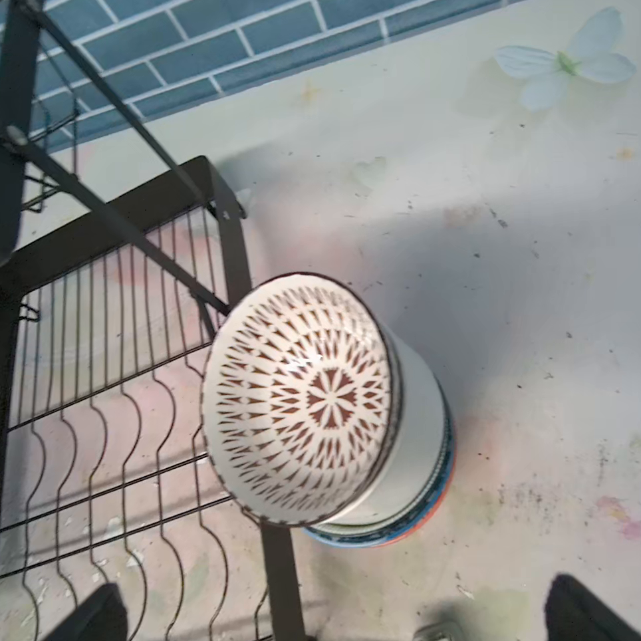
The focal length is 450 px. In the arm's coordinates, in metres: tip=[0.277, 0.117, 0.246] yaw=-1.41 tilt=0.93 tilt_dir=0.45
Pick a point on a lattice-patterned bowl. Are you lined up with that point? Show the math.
Lattice-patterned bowl: pixel (325, 411)
Spot straight below the gripper: (454, 569)
Error right in the picture: about -0.051 m
Error up in the picture: about 0.079 m
Picture right, in the arm's axes = (cos(yaw), sin(yaw)) = (cos(-1.41), sin(-1.41)) = (0.160, -0.987)
Picture up, in the arm's axes = (-sin(yaw), cos(yaw)) = (0.987, 0.160)
Move = error right * picture right + error up * picture up = -0.051 * (0.160, -0.987) + 0.079 * (0.987, 0.160) = (0.070, 0.063) m
Target = tip + move = (0.277, 0.117) + (0.070, 0.063) = (0.347, 0.180) m
Length of the move = sqrt(0.070^2 + 0.063^2) = 0.094 m
Lined up (within 0.02 m)? 0.094 >= 0.02, so no
